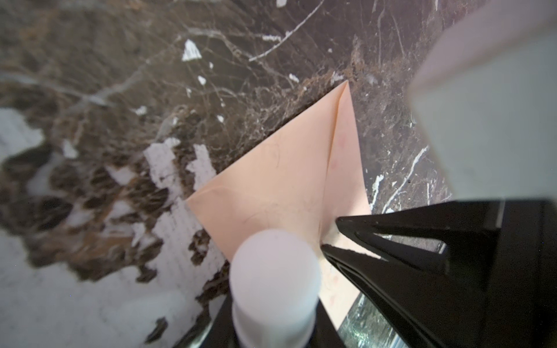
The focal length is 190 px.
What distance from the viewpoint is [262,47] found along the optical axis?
0.088 m

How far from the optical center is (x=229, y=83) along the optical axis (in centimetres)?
8.1

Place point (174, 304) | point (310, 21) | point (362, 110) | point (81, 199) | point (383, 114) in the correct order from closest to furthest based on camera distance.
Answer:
point (81, 199), point (174, 304), point (310, 21), point (362, 110), point (383, 114)

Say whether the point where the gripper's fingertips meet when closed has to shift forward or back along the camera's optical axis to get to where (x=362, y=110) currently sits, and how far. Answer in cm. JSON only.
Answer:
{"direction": "forward", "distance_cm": 4.8}

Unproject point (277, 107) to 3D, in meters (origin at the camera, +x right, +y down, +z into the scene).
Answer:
(0.003, -0.031, 0.097)

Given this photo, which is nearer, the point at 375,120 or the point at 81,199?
the point at 81,199

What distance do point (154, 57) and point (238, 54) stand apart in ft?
0.106

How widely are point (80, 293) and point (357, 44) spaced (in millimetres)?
178

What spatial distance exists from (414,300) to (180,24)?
128 mm

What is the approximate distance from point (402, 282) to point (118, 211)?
0.111m

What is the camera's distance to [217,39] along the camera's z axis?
76 millimetres

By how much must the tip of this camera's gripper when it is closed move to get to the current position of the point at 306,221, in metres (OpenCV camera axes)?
(0.022, -0.023, 0.025)

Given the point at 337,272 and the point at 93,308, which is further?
the point at 337,272

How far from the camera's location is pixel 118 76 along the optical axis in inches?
2.36

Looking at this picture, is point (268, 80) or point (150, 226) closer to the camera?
point (150, 226)

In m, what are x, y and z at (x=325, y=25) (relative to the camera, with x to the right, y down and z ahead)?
(0.031, -0.078, 0.109)

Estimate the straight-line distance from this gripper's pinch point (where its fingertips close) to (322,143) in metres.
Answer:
0.077

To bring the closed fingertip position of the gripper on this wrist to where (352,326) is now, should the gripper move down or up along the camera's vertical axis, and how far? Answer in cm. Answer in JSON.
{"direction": "down", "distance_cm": 8.2}

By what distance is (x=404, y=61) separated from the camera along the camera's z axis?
173mm

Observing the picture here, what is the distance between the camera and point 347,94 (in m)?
0.128

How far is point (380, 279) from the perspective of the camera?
0.088m

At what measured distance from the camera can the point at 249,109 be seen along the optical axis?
3.46 inches

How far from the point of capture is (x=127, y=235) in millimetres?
66

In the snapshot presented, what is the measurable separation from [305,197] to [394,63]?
0.138 meters

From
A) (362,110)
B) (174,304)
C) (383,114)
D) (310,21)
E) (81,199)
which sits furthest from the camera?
(383,114)

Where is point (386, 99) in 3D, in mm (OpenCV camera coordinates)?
(97, -58, 163)

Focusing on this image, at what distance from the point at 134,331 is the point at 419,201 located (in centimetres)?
30.1
